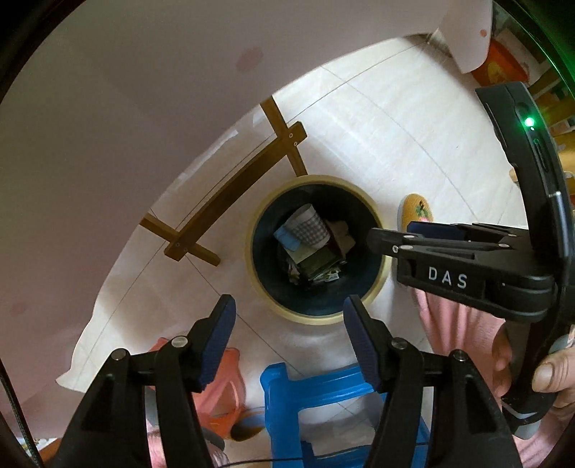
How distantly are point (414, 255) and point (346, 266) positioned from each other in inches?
15.72

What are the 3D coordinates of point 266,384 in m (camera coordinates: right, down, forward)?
(-0.057, 0.387, 0.517)

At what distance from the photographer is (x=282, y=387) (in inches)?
17.94

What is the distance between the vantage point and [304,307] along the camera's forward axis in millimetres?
379

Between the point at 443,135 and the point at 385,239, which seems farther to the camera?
the point at 443,135

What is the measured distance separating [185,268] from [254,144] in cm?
41.6

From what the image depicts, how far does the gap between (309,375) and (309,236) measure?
412 millimetres

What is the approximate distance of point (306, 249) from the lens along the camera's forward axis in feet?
1.520

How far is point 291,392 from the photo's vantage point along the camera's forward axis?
0.430 metres

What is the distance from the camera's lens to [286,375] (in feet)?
1.639

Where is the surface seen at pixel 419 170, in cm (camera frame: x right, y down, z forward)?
(41.5, -22.6, 57.5)

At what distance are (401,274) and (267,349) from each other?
0.562m

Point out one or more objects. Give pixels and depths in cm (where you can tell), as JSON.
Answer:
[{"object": "round bin", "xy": [367, 277], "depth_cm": 37.8}, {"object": "bench", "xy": [126, 108]}, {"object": "trash", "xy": [311, 242], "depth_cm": 45.8}]

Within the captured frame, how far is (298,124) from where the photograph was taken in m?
0.428

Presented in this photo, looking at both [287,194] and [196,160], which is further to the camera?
[196,160]

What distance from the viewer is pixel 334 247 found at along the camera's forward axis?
46.7 centimetres

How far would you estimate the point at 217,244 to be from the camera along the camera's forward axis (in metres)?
0.591

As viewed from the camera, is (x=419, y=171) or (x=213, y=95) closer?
(x=213, y=95)
